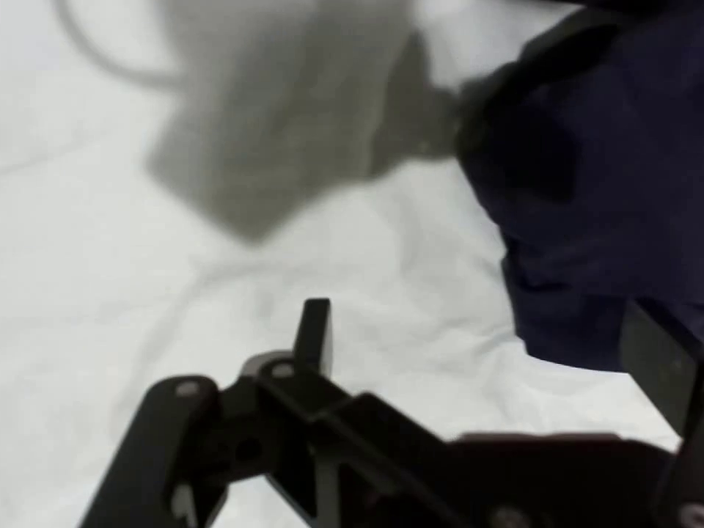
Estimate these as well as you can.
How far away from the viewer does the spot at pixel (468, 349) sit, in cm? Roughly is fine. About 36 cm
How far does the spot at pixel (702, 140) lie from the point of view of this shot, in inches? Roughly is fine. About 9 in
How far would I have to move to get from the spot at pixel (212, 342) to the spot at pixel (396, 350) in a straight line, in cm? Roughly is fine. About 12 cm
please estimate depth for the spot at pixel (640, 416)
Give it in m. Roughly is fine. About 0.41 m
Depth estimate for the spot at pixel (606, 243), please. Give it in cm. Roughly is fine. About 25 cm
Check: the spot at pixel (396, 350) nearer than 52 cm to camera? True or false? True
